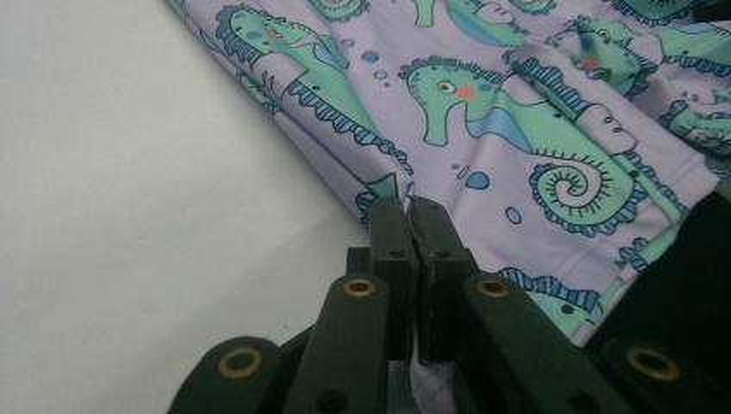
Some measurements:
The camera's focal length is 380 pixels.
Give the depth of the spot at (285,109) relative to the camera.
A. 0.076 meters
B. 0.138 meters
B.
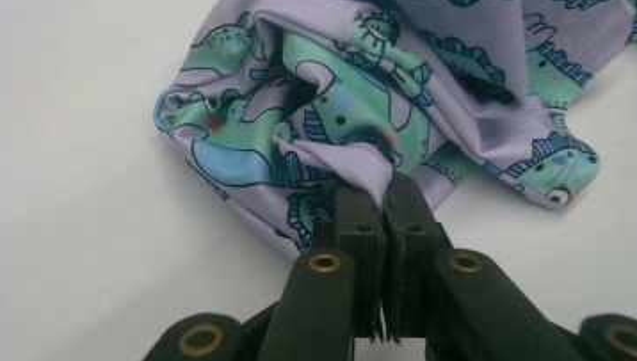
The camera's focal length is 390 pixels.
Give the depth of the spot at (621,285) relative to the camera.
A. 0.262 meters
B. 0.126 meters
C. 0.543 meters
B.
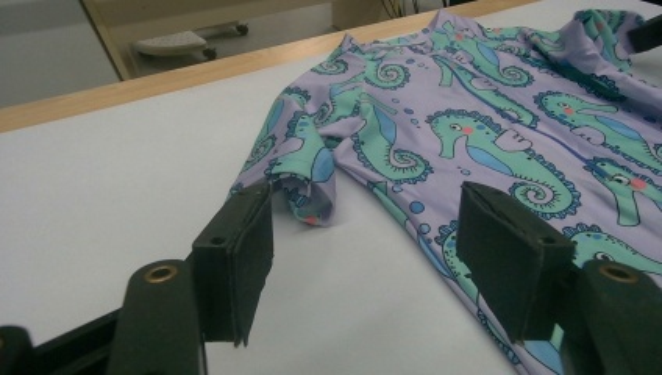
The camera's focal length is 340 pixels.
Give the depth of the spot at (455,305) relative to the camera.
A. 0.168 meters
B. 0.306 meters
A.
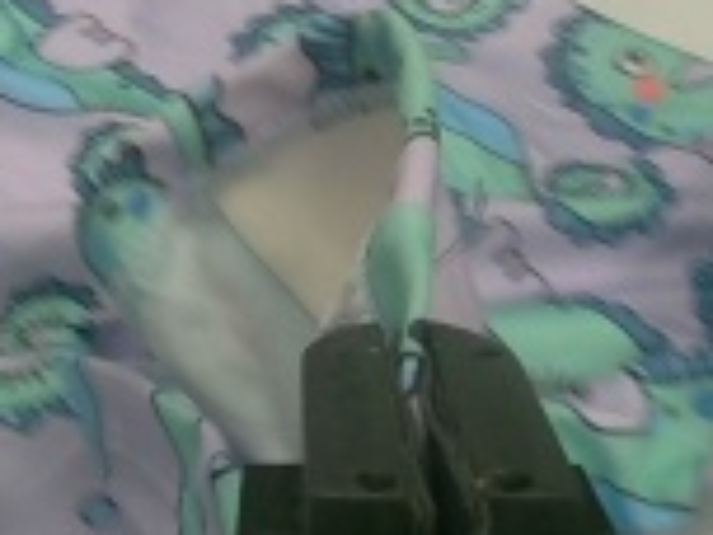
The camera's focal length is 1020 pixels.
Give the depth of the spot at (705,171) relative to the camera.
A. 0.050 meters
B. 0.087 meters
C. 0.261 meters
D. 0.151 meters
C.
